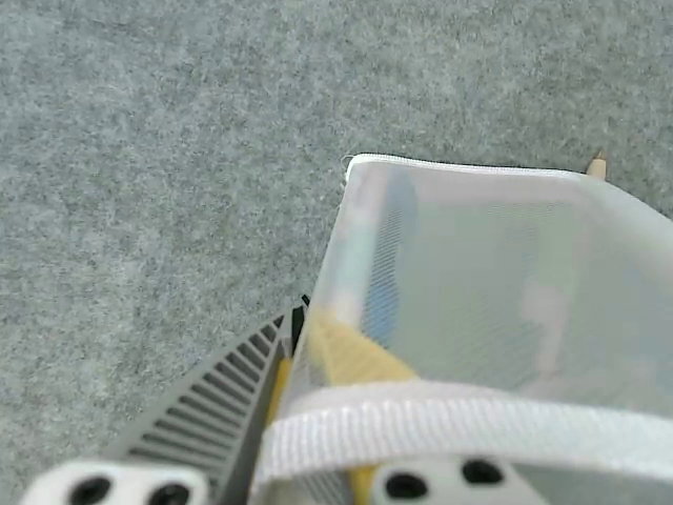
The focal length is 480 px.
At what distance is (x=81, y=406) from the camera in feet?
0.806

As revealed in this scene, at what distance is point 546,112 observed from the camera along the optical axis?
0.267 m

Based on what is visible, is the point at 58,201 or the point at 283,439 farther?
the point at 58,201

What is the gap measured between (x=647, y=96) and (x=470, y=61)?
0.357ft

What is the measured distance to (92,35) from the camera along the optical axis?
233 mm

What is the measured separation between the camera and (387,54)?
25.3 cm

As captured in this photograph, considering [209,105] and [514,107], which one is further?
[514,107]

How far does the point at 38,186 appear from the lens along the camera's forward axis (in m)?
0.236

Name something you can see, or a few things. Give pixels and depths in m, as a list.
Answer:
- pouch (505,274): 0.253 m

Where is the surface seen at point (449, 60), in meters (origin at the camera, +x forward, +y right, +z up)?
(0.257, 0.068, 0.100)

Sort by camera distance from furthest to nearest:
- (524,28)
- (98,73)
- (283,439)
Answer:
(524,28) → (98,73) → (283,439)

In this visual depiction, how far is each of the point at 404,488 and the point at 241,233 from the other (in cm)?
19.1

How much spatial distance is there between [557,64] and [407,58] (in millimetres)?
86

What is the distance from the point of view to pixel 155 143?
24.1cm

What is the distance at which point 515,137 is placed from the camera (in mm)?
266

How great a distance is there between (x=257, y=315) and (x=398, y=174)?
0.107 metres

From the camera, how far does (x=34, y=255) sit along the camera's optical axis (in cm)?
23.8

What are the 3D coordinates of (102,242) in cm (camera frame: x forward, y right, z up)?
(24.1, -11.2, 0.2)
